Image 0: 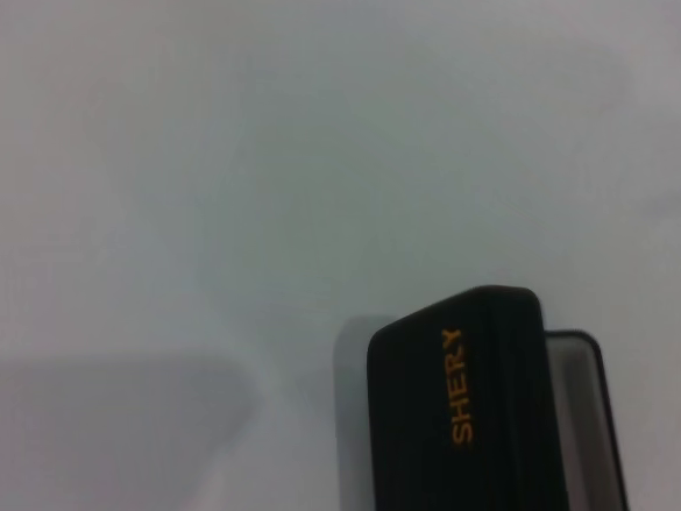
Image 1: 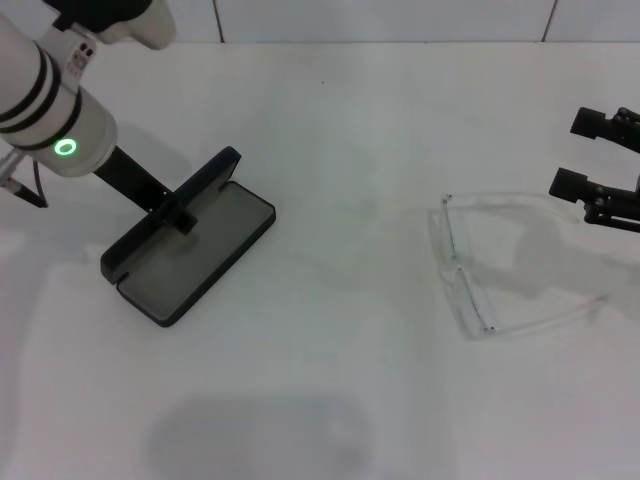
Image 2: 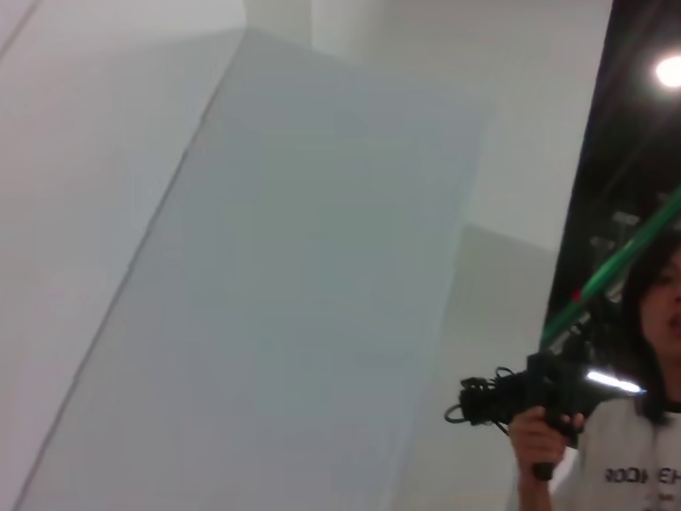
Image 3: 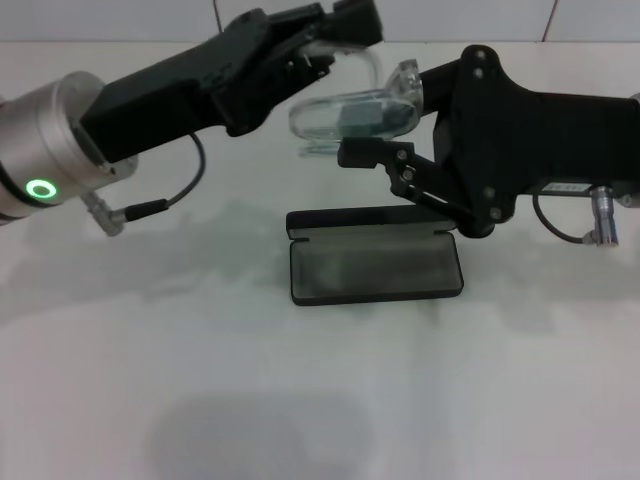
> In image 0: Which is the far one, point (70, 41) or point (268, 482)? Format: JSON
{"estimate": "point (70, 41)"}
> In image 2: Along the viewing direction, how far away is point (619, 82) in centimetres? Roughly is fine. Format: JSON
{"estimate_cm": 344}
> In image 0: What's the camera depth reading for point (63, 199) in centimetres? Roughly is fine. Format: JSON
{"estimate_cm": 27}
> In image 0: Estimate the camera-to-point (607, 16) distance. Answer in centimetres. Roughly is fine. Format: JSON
{"estimate_cm": 31}
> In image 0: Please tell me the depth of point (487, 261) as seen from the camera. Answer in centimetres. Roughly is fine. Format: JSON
{"estimate_cm": 27}
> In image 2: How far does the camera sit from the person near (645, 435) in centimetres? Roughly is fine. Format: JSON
{"estimate_cm": 104}
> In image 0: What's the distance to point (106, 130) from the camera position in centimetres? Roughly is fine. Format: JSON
{"estimate_cm": 28}
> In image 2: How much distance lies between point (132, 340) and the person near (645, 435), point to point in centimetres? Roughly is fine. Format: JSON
{"estimate_cm": 73}
